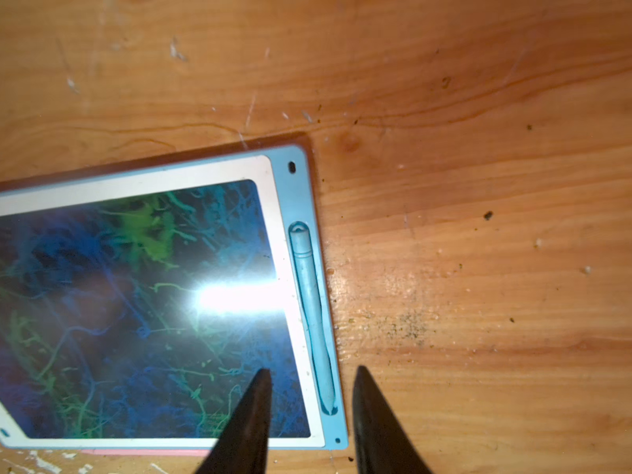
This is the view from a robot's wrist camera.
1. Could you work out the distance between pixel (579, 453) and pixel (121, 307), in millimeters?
292 mm
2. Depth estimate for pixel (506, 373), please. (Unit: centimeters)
15.2 cm
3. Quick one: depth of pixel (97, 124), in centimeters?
12.0 cm
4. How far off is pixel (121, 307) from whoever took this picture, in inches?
6.1 in
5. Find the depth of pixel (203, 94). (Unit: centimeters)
11.2 cm
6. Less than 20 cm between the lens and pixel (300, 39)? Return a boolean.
true
